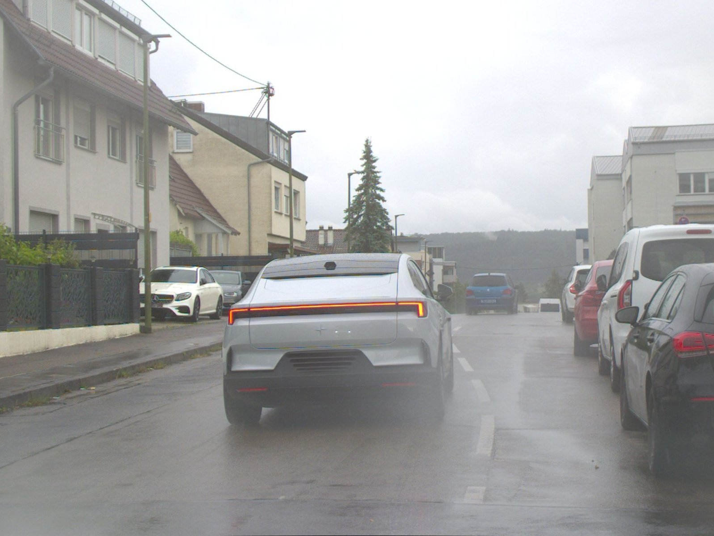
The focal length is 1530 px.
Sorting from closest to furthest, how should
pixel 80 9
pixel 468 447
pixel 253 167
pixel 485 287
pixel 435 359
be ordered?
pixel 468 447 → pixel 435 359 → pixel 80 9 → pixel 485 287 → pixel 253 167

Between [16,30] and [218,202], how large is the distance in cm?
3407

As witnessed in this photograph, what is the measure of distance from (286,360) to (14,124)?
2306 cm

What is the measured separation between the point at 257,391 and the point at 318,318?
0.79 meters

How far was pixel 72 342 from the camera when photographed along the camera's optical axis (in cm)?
2626

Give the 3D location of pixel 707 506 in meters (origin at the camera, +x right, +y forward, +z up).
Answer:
(2.17, 9.50, -1.47)

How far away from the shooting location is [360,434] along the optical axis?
1265 cm

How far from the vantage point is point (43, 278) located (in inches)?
1092

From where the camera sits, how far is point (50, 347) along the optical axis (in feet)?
82.4

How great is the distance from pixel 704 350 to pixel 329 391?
12.3 ft

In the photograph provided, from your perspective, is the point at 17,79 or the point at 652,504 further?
the point at 17,79

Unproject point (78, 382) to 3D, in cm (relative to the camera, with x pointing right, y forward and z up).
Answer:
(-353, 1939, -144)

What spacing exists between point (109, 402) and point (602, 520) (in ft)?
33.0

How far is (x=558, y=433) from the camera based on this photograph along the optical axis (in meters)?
13.1

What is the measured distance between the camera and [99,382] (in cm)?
2027

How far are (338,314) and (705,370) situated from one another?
3849 mm

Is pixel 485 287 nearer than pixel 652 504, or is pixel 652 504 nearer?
pixel 652 504

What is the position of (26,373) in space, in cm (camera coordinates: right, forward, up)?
(-448, 2069, -142)

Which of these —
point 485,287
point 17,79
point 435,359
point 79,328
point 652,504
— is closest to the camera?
point 652,504

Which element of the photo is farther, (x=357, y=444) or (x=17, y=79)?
(x=17, y=79)

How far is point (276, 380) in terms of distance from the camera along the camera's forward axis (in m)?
12.7

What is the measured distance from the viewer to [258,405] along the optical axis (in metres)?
12.6

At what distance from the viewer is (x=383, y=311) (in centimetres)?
1273
